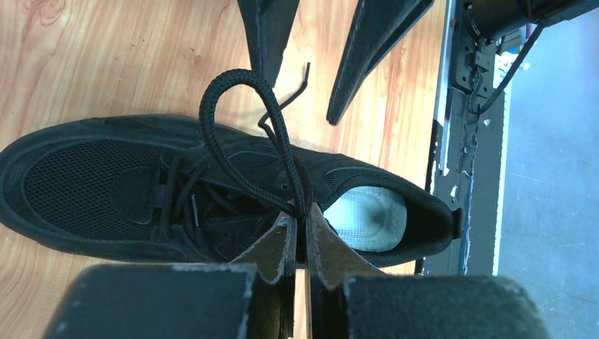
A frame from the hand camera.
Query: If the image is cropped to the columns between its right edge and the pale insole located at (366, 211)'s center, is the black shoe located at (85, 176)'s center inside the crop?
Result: No
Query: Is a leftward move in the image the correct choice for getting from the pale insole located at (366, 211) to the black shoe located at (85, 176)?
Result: Yes
